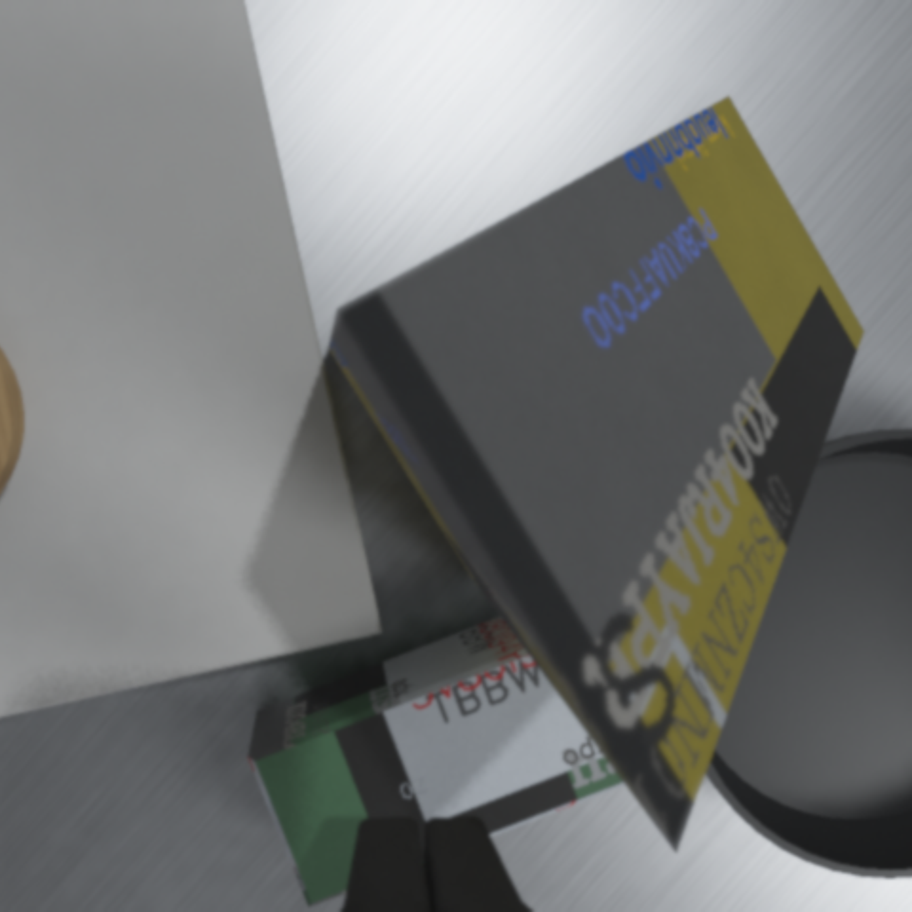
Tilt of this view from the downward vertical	8°
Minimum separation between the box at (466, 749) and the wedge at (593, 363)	0.8 centimeters
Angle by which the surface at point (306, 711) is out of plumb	0°
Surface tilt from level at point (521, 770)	0°
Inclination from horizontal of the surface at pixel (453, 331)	53°
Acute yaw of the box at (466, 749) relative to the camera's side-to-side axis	21°
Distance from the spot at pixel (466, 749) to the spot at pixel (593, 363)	7.9 centimeters
